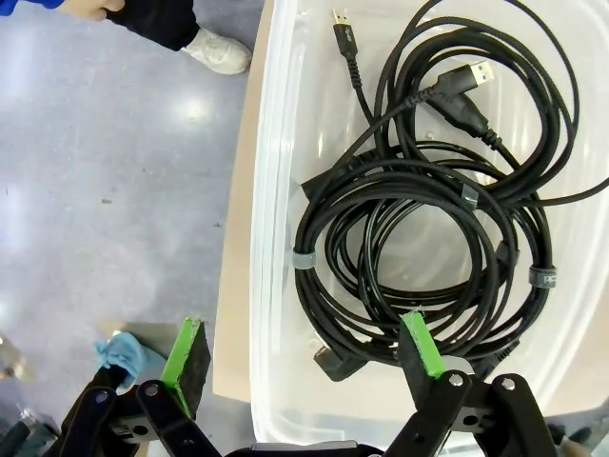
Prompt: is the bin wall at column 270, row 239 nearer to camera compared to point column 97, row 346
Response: yes

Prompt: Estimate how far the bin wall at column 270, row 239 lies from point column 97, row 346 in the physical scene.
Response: 1.439 metres

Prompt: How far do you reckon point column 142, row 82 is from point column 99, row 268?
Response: 0.774 metres

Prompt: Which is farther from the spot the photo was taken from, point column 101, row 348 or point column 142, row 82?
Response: point column 101, row 348

